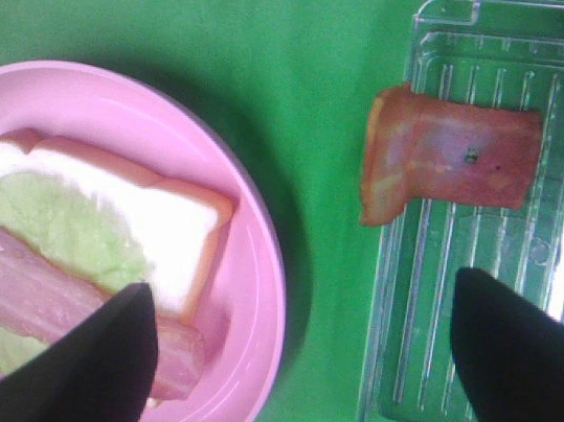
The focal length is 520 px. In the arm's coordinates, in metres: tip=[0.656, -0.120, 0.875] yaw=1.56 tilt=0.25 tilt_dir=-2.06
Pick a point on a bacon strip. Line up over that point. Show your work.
Bacon strip: pixel (8, 285)
Spot straight below the gripper: (349, 177)
Offset right in the image ≈ -0.158 m
Offset up in the image ≈ -0.056 m
Image right, in the arm's axes = (cos(yaw), sin(yaw)) = (cos(1.56), sin(1.56)) = (0.011, 1.000)
Image up, in the arm's axes = (-sin(yaw), cos(yaw)) = (-1.000, 0.011)
Move = offset right * image right + offset up * image up = -0.158 * (0.011, 1.000) + (-0.056) * (-1.000, 0.011) = (0.054, -0.159) m
Goal = tip + move = (0.656, -0.120) + (0.054, -0.159) = (0.710, -0.279) m
Length of the move = sqrt(0.054^2 + (-0.159)^2) = 0.168 m
Lined up already (within 0.02 m)? 0.168 >= 0.02, so no
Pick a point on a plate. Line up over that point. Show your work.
Plate: pixel (90, 104)
Spot straight below the gripper: (349, 177)
Offset right in the image ≈ -0.125 m
Offset up in the image ≈ 0.030 m
Image right, in the arm's axes = (cos(yaw), sin(yaw)) = (cos(1.56), sin(1.56)) = (0.011, 1.000)
Image up, in the arm's axes = (-sin(yaw), cos(yaw)) = (-1.000, 0.011)
Move = offset right * image right + offset up * image up = -0.125 * (0.011, 1.000) + 0.030 * (-1.000, 0.011) = (-0.031, -0.125) m
Goal = tip + move = (0.656, -0.120) + (-0.031, -0.125) = (0.625, -0.245) m
Length of the move = sqrt((-0.031)^2 + (-0.125)^2) = 0.129 m
Lined up already (within 0.02 m)? 0.129 >= 0.02, so no
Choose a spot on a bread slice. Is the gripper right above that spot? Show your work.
Bread slice: pixel (174, 217)
Spot straight below the gripper: (349, 177)
Offset right in the image ≈ -0.076 m
Offset up in the image ≈ -0.017 m
Image right, in the arm's axes = (cos(yaw), sin(yaw)) = (cos(1.56), sin(1.56)) = (0.011, 1.000)
Image up, in the arm's axes = (-sin(yaw), cos(yaw)) = (-1.000, 0.011)
Move = offset right * image right + offset up * image up = -0.076 * (0.011, 1.000) + (-0.017) * (-1.000, 0.011) = (0.016, -0.076) m
Goal = tip + move = (0.656, -0.120) + (0.016, -0.076) = (0.672, -0.196) m
Length of the move = sqrt(0.016^2 + (-0.076)^2) = 0.078 m
Lined up (within 0.02 m)? 0.078 >= 0.02, so no
